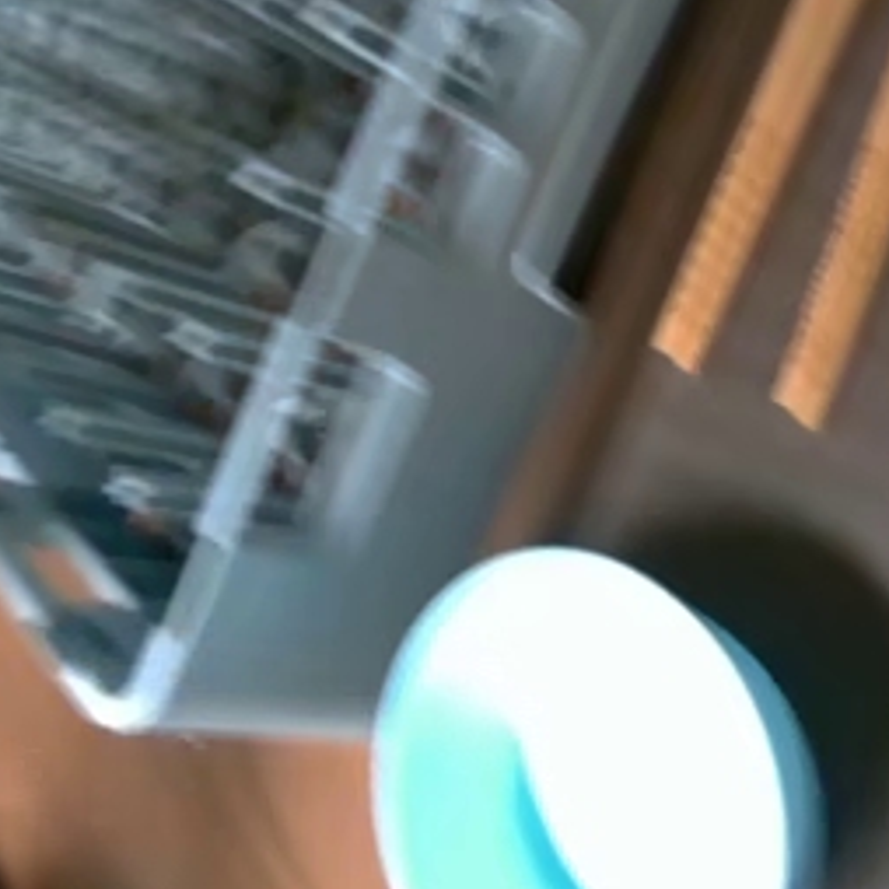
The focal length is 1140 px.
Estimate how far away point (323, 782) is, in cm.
40.2
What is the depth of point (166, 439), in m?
0.477
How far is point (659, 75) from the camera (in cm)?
34.3
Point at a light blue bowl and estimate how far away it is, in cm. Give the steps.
Pixel: (551, 638)
Edges: (376, 770), (813, 770)
Apparent span = 813 − 376 = 437 px
Real span ≈ 11.9 cm
Depth = focal length × real span ÷ apparent span = 1140 × 11.9 ÷ 437 = 31.0 cm
